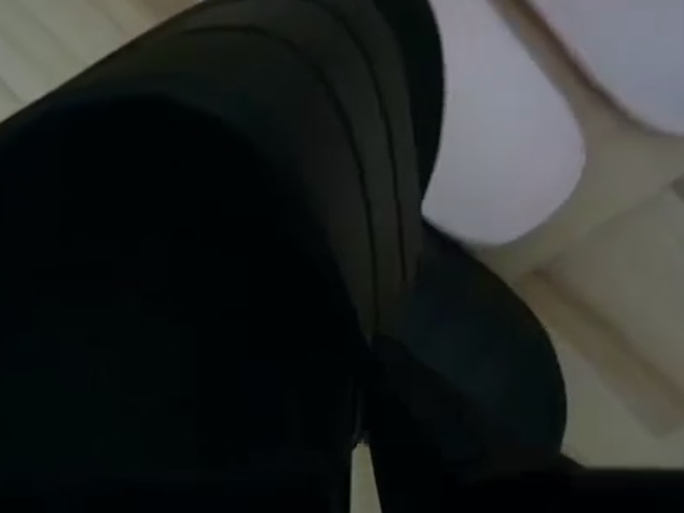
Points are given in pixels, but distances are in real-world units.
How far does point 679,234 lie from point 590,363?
8.4 cm

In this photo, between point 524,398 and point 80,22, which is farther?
point 80,22

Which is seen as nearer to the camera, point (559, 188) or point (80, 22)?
point (559, 188)

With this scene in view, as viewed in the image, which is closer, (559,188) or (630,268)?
(559,188)

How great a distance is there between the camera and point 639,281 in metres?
0.302

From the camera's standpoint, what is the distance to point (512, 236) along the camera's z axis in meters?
0.238

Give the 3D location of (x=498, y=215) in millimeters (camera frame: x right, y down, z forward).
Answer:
(65, -17, 235)

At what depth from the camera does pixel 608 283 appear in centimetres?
30.7

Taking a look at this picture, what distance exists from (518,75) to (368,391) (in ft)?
0.578

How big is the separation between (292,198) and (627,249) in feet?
0.844

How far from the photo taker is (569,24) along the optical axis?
0.699ft

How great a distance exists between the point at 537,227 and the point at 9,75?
14.59 inches

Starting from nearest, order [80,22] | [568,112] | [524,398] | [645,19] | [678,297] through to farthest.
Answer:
[645,19] → [568,112] → [524,398] → [678,297] → [80,22]

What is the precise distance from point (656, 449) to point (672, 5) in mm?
240

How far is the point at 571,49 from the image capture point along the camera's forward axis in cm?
21.9

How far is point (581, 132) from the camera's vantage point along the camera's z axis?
0.237 metres

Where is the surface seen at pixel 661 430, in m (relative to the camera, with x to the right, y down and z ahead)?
(0.180, 0.099, 0.318)

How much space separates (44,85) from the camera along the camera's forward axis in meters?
0.372

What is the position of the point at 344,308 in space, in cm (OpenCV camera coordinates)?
(0.0, 1.0, 10.4)

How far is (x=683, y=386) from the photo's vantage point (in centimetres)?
30.9

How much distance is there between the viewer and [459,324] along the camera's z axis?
252mm

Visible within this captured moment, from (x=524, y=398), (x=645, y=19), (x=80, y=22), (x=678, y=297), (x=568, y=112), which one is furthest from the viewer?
(x=80, y=22)

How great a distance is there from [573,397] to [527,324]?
0.084m
